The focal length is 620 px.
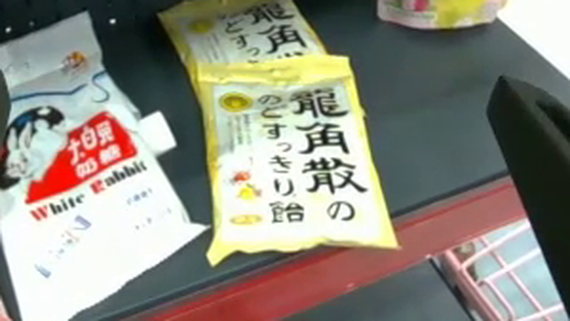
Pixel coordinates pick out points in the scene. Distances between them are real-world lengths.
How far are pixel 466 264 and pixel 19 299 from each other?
66.8 centimetres

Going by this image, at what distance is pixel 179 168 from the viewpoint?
48.0cm

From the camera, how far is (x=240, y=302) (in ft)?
1.46

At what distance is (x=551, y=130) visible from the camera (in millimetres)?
113

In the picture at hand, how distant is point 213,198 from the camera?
460mm

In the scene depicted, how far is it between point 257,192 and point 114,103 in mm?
129

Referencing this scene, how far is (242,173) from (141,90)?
0.454 ft

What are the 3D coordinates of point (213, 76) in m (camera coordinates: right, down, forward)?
(-0.062, -0.072, 0.535)

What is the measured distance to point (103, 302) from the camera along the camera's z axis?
410 mm

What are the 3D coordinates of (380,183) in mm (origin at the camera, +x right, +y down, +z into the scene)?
(73, 17, 502)

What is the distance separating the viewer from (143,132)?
1.550 feet

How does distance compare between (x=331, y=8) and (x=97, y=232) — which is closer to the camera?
(x=97, y=232)

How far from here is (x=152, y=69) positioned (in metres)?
0.55

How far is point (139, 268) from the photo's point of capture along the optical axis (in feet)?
1.39

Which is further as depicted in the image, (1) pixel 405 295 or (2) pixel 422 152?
(1) pixel 405 295

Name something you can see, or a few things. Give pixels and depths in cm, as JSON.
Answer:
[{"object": "white packet", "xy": [65, 181], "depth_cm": 42.5}]

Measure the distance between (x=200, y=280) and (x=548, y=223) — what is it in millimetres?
341

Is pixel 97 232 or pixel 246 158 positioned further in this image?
pixel 246 158
